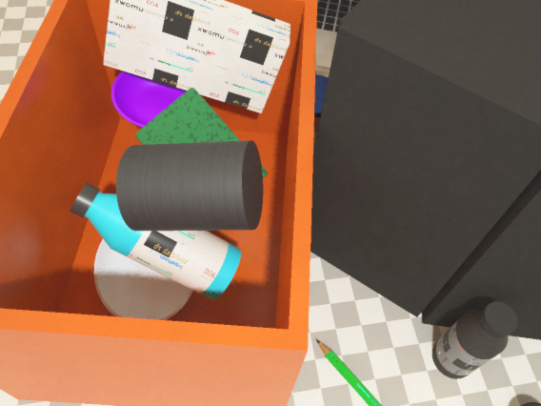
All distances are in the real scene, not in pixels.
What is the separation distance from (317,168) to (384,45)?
0.533 feet

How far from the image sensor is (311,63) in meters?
0.472

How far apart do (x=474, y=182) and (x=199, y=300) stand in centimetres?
32.8

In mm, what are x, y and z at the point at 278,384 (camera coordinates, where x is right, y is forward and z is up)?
(7, 401, -144)

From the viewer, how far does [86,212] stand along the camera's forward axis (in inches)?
17.85

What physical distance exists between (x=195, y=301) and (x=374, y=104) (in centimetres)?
30.9

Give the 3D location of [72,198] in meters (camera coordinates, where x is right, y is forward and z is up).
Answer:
(-0.217, 0.562, 0.005)

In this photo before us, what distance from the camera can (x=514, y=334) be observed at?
1.831 feet

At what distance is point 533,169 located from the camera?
0.335 m

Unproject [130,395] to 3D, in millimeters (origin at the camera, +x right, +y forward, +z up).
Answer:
(-127, 466, -175)

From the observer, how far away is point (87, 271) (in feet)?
1.901

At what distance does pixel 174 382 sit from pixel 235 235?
0.228 metres

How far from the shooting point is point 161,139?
0.486 meters

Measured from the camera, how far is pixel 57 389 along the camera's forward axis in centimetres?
45.8

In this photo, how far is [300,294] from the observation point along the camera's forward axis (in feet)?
1.129

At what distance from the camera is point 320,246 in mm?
587
